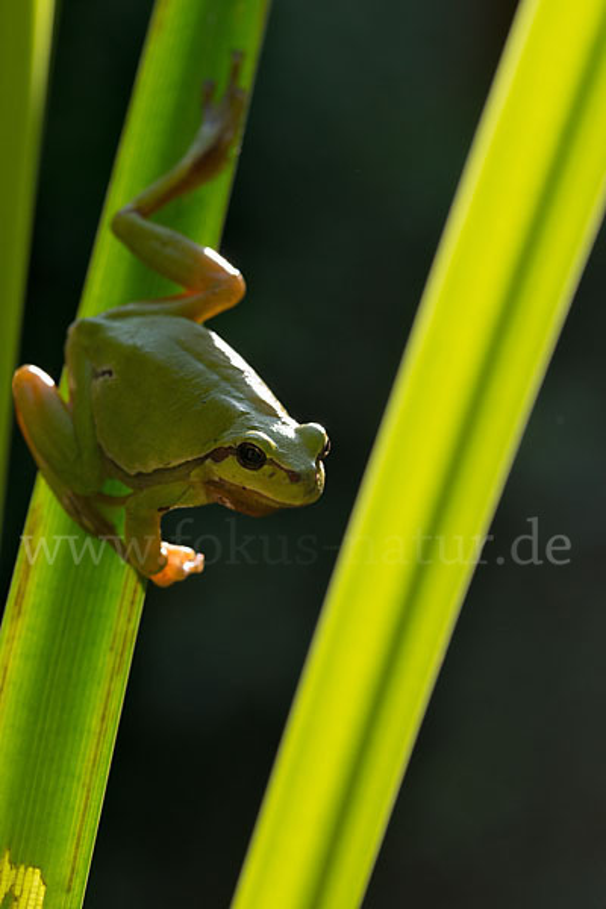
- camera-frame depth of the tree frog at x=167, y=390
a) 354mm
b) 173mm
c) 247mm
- b)
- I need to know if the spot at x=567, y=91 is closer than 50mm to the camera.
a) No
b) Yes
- a)
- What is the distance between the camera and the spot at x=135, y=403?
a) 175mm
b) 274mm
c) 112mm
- a)
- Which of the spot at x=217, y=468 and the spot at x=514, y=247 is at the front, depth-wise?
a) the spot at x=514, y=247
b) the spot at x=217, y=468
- a)
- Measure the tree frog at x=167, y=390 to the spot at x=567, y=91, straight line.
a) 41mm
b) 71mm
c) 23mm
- b)
